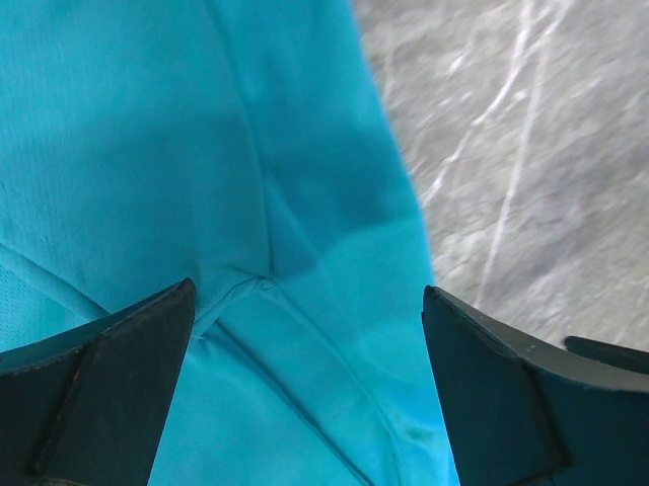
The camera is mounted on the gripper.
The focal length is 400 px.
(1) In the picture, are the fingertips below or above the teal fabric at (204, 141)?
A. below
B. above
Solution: A.
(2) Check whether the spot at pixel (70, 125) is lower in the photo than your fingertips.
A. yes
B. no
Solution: B.
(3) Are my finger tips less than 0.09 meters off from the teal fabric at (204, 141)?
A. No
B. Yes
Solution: B.
